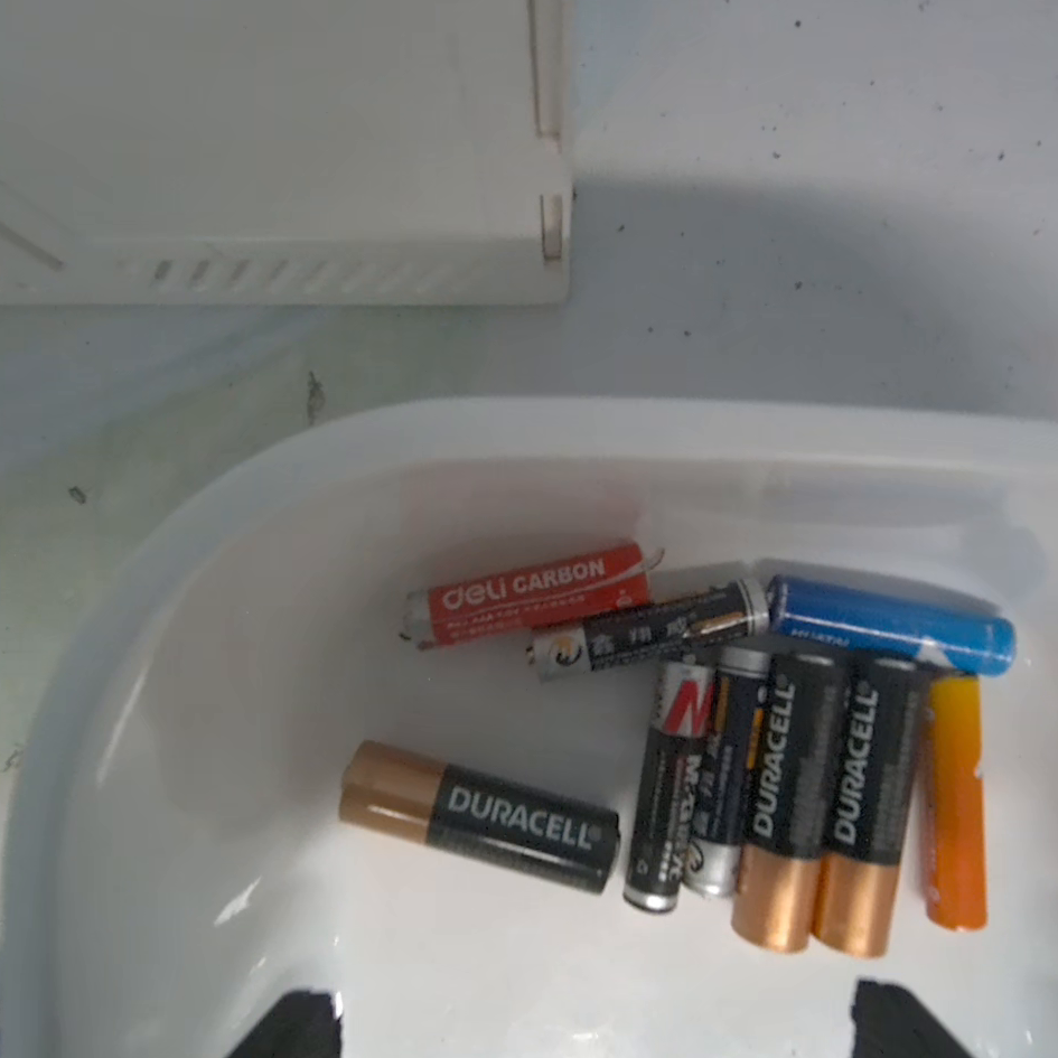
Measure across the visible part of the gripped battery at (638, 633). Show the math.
Actual span ≈ 4.3 cm
Edges: (529, 661), (767, 602)
Span in pixels = √((767 − 529)² + (661 − 602)²) = 245 px
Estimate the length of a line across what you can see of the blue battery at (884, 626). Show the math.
Actual span ≈ 4.3 cm
Edges: (769, 603), (1015, 652)
Span in pixels = √((1015 − 769)² + (652 − 603)²) = 251 px
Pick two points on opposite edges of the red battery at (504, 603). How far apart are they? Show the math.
Actual span ≈ 4.4 cm
Edges: (404, 627), (645, 571)
Span in pixels = √((645 − 404)² + (627 − 571)²) = 247 px
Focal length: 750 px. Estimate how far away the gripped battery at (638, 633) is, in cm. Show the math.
Distance = focal length × actual span ÷ span in pixels = 750 × 4.3 ÷ 245 = 13.2 cm
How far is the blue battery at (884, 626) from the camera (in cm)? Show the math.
Distance = focal length × actual span ÷ span in pixels = 750 × 4.3 ÷ 251 = 12.8 cm
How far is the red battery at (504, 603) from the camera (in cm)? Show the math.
Distance = focal length × actual span ÷ span in pixels = 750 × 4.4 ÷ 247 = 13.4 cm
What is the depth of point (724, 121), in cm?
13.8
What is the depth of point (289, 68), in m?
0.073
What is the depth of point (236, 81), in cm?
7.5
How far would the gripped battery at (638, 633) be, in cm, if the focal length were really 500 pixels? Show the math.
Distance = focal length × actual span ÷ span in pixels = 500 × 4.3 ÷ 245 = 8.8 cm
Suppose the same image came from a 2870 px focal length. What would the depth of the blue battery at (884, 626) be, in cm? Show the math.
Distance = focal length × actual span ÷ span in pixels = 2870 × 4.3 ÷ 251 = 49.2 cm
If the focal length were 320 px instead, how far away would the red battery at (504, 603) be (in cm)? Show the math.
Distance = focal length × actual span ÷ span in pixels = 320 × 4.4 ÷ 247 = 5.7 cm
